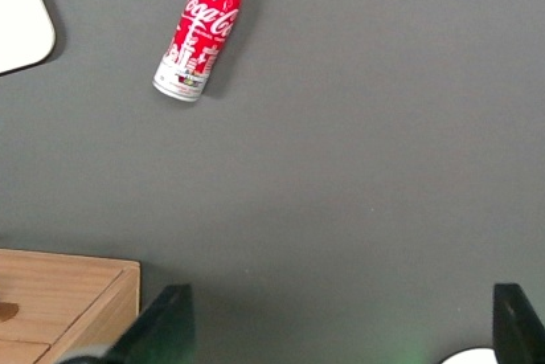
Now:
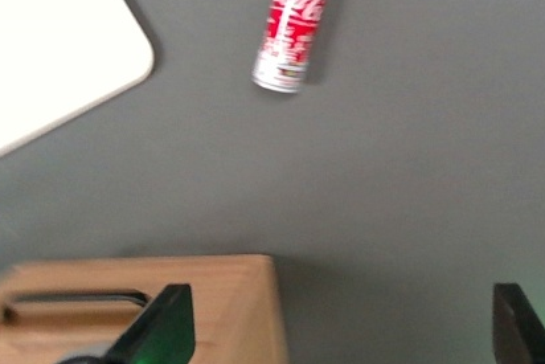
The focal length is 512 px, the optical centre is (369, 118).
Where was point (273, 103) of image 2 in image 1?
[168, 109]
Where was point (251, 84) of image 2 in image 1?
[150, 86]
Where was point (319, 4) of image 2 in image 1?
[227, 21]
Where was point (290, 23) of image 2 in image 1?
[195, 33]
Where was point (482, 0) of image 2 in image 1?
[386, 46]
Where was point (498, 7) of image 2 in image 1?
[400, 54]
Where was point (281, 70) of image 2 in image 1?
[179, 77]
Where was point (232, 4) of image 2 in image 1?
[144, 6]
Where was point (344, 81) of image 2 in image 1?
[244, 100]
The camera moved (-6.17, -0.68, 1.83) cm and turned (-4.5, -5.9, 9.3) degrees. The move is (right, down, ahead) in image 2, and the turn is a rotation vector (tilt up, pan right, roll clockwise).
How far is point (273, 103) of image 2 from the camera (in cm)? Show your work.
In image 1: (168, 109)
Lens distortion: small
Without the rotation = (168, 109) rotated by (4.5, 5.9, -9.3) degrees = (224, 97)
Shift in x = 224 - 273 = -49 px
Pixels from centre = 224 - 369 = -145 px
Depth = (focal length * move right - pixels from centre * move ahead) / shift = (512 * (-6.17) - (-145) * 1.83) / (-49) = (-3159.04 - (-265.35)) / (-49) = -2893.69 / (-49) = 59.1 cm
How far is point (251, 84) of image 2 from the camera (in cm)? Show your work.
In image 1: (150, 86)
Lens distortion: small
Without the rotation = (150, 86) rotated by (4.5, 5.9, -9.3) degrees = (203, 78)
Shift in x = 203 - 251 = -48 px
Pixels from centre = 203 - 369 = -166 px
Depth = (focal length * move right - pixels from centre * move ahead) / shift = (512 * (-6.17) - (-166) * 1.83) / (-48) = (-3159.04 - (-303.78)) / (-48) = -2855.26 / (-48) = 59.5 cm
